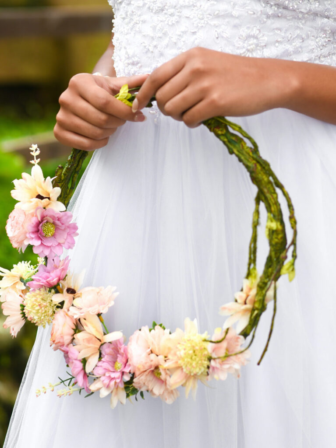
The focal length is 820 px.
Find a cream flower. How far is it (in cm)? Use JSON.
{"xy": [188, 358], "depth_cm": 84.2}
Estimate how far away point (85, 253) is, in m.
1.02
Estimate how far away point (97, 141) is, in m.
0.97
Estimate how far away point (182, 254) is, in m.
0.98
